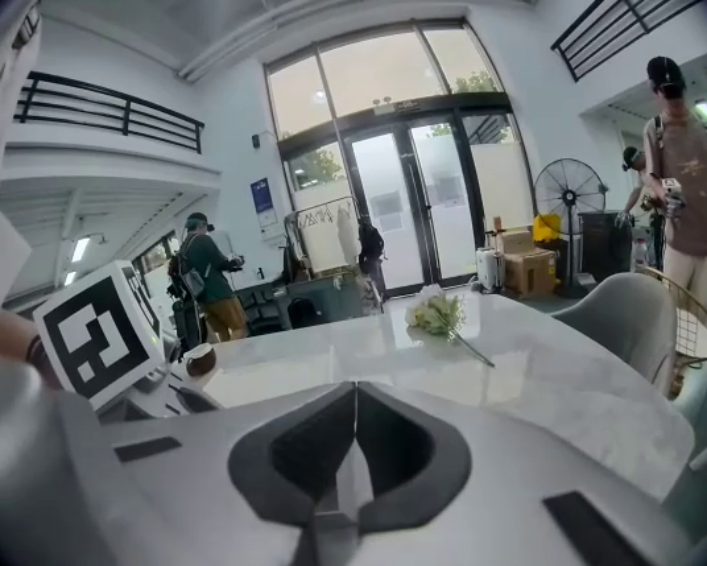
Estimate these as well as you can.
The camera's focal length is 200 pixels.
- What distance is the surface at (311,111) from the camera at? Report lengths in metres. Format: JSON
- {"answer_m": 2.43}
- Distance of the surface at (400,127) from camera < 4 m? Format: JSON
- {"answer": true}
- Along the viewing direction, how far away is the surface at (251,284)? Report lengths in metres. Format: JSON
- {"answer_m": 2.77}
- distance camera the surface at (420,247)
Report lengths in metres. Format: JSON
- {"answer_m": 2.68}
- Let me know the depth of the surface at (359,197). Report lengths in metres. Format: JSON
- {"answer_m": 2.65}
- Can you tell how far the surface at (235,170) is from the camera? Report lengths in metres. Format: JSON
- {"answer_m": 2.53}
- What's the length of the vector from the surface at (322,172) to the surface at (359,197)? Report lengths in metres. Format: JSON
- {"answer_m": 0.67}
